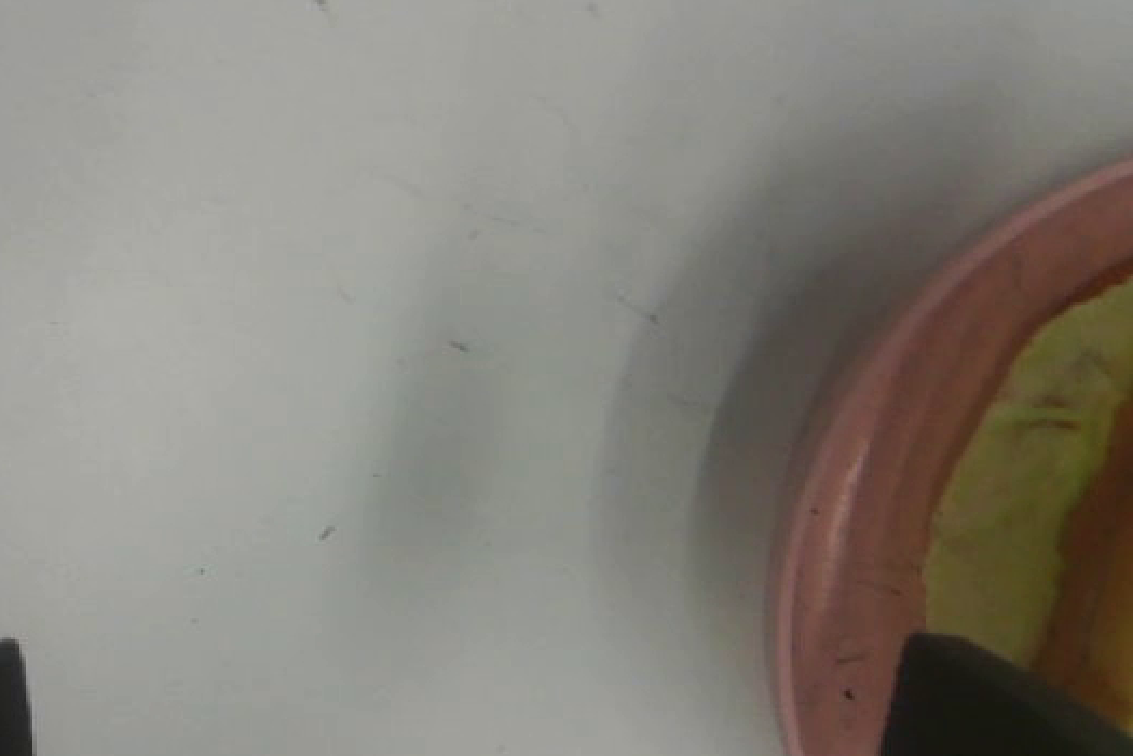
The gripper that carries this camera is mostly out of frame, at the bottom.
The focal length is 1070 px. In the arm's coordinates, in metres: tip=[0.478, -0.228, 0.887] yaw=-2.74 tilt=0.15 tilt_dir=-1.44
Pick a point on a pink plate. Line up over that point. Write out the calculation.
Pink plate: at (888, 433)
Spot straight below the gripper: (423, 443)
Offset right in the image ~ 0.105 m
Offset up in the image ~ 0.006 m
Image right, in the arm's axes = (cos(yaw), sin(yaw)) = (cos(-2.74), sin(-2.74)) = (-0.920, -0.391)
Image up, in the arm's axes = (-sin(yaw), cos(yaw)) = (0.391, -0.920)
Move = offset right * image right + offset up * image up = 0.105 * (-0.920, -0.391) + 0.006 * (0.391, -0.920) = (-0.094, -0.047) m
Goal = tip + move = (0.478, -0.228) + (-0.094, -0.047) = (0.384, -0.275) m
Distance to move = sqrt((-0.094)**2 + (-0.047)**2) = 0.105 m
Lined up to begin with (within 0.02 m)? 0.105 >= 0.02, so no
